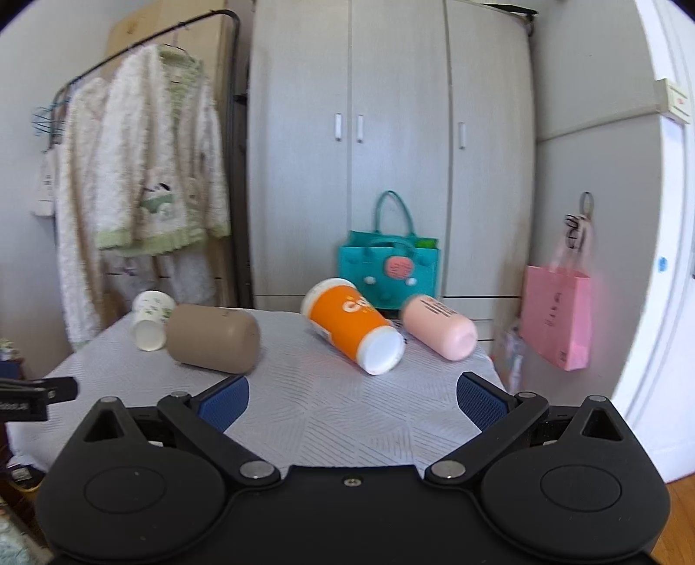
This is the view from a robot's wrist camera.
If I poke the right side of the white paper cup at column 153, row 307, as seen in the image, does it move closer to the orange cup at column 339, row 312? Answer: no
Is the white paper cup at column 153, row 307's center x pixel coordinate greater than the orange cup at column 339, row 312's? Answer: no
